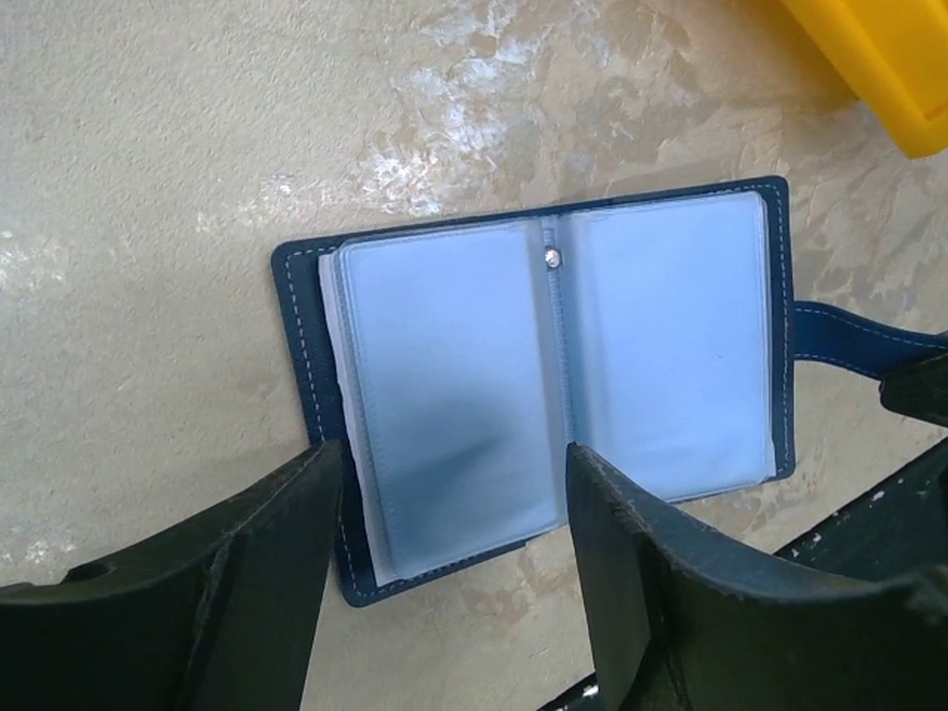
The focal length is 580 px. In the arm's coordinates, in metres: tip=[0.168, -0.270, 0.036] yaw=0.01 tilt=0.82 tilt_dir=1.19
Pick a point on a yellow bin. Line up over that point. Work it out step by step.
Yellow bin: at (886, 45)
Where the gripper would land: (431, 441)
Gap right in the image ≈ 0.138 m
Gap up in the image ≈ 0.121 m
Image right, in the arm's axes = (cos(yaw), sin(yaw)) = (cos(0.01), sin(0.01)) = (1.000, 0.010)
Image up, in the arm's axes = (-sin(yaw), cos(yaw)) = (-0.010, 1.000)
Move = gap right × image right + gap up × image up = 0.138 × (1.000, 0.010) + 0.121 × (-0.010, 1.000) = (0.137, 0.122) m
New position = tip + move = (0.168, -0.270) + (0.137, 0.122) = (0.305, -0.148) m
Distance to move = √(0.137² + 0.122²) = 0.183 m
Lined up before moving (within 0.02 m)? 0.183 ≥ 0.02, so no
